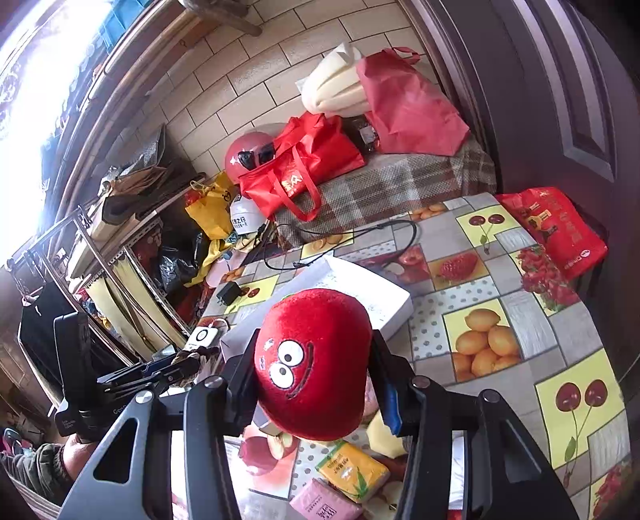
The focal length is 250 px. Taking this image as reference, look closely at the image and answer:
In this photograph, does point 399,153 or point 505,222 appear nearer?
point 505,222

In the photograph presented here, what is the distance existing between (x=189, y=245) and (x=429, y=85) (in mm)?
1191

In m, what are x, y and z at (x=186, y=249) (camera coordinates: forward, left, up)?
(1.078, 0.643, 0.099)

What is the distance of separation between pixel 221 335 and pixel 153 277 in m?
0.760

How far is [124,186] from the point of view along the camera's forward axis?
73.1 centimetres

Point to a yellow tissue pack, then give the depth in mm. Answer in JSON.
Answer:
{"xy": [352, 476], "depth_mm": 192}

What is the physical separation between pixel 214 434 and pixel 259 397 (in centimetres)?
3.4

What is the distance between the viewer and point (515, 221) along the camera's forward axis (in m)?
0.388

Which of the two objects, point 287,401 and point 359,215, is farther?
point 359,215

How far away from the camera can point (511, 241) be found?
1.182ft

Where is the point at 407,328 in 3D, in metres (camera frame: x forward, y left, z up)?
(0.357, -0.139, -0.090)

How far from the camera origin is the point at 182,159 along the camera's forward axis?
1.029m

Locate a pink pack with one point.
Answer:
(324, 506)

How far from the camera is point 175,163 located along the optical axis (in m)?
0.983

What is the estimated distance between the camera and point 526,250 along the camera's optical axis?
321mm

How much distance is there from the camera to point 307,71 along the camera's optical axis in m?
0.752

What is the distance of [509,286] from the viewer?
0.991 ft

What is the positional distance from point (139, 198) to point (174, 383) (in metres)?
0.904

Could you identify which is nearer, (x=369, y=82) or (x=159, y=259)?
(x=369, y=82)
